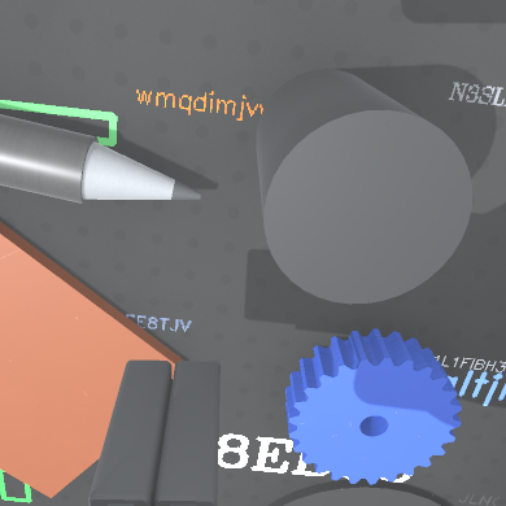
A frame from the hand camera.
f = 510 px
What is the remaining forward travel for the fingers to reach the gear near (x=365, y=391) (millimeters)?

Roughly 39 millimeters

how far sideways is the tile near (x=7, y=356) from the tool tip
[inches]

Left: 2.5 inches

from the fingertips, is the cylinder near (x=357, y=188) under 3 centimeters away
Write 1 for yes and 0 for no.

0

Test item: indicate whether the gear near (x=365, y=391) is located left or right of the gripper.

Right

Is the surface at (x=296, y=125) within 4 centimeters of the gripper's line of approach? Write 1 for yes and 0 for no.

0

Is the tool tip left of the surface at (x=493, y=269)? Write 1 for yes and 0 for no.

1

